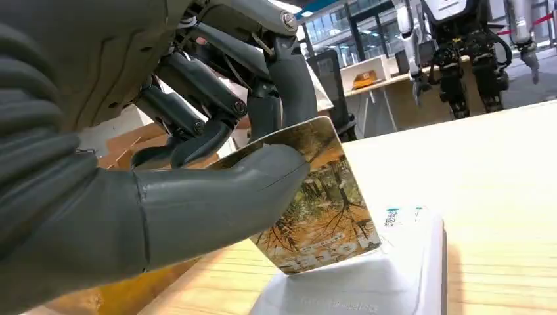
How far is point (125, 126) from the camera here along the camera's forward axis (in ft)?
2.504

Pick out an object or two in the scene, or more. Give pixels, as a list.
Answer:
- card (315,203)

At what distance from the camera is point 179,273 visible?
0.851 ft

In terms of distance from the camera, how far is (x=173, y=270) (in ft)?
0.842

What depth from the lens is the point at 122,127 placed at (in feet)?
2.518
